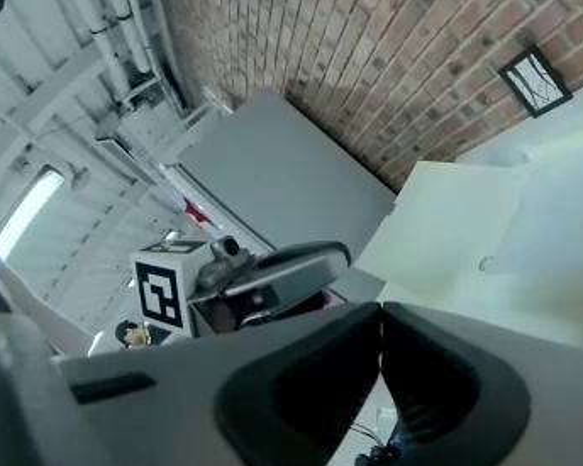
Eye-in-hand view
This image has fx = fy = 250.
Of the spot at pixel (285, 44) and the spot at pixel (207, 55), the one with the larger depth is the spot at pixel (207, 55).
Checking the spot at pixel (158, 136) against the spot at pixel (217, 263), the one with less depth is the spot at pixel (217, 263).
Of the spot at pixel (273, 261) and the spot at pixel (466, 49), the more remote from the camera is the spot at pixel (466, 49).
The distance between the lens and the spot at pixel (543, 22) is 22.5 cm.
